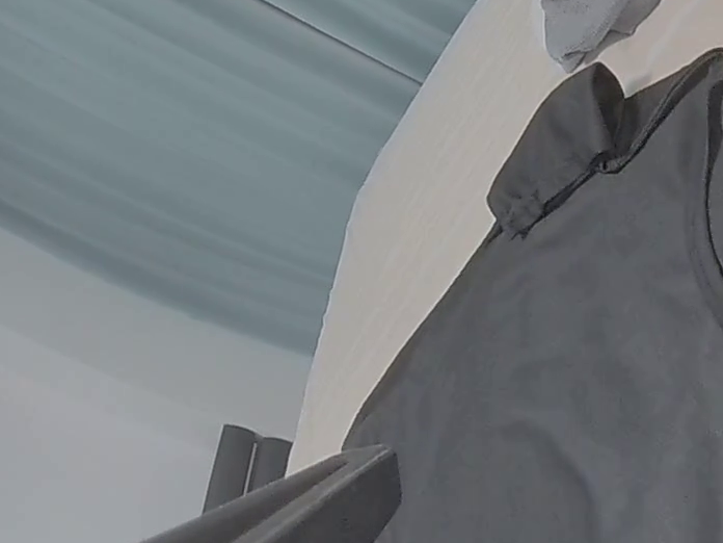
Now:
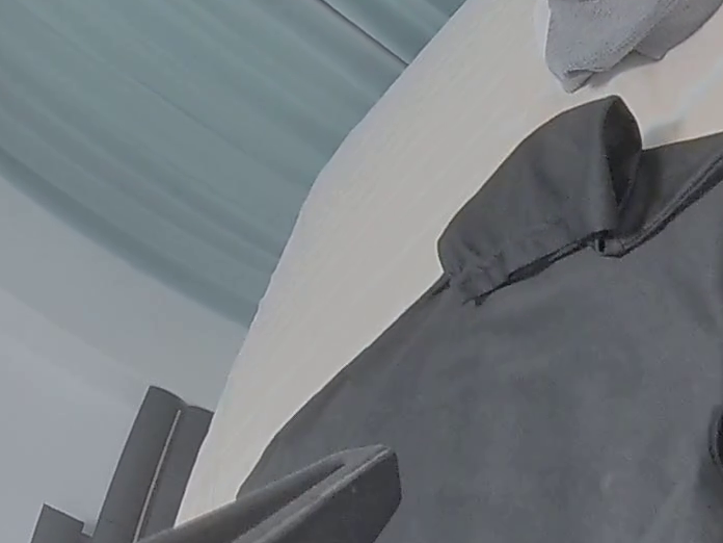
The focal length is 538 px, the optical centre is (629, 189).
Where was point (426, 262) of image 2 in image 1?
[479, 221]
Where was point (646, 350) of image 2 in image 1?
[640, 222]
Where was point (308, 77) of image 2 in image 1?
[330, 110]
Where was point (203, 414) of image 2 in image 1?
[279, 436]
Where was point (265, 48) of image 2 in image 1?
[286, 89]
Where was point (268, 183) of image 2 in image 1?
[308, 215]
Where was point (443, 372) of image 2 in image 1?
[505, 292]
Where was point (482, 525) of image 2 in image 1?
[548, 375]
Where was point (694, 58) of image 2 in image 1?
[655, 28]
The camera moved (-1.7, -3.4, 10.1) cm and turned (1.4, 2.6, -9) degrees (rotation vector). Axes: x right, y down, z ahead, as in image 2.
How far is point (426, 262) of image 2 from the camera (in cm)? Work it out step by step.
In image 1: (479, 221)
Lens distortion: too large to triangulate
Estimated depth ≈ 40.1 cm
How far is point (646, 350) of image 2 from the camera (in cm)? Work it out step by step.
In image 1: (640, 222)
Lens distortion: small
With the camera's turn undone = (640, 222) rotated by (-1.4, -2.6, 9) degrees = (609, 235)
Shift in y = 235 - 350 = -115 px
Pixels from centre = 235 - 189 = 46 px
Depth = (focal length × move down - pixels from centre × move ahead) / shift = (538 × (-3.4) - 46 × 10.1) / (-115) = (-1829.2 - 464.6) / (-115) = -2293.8 / (-115) = 19.9 cm
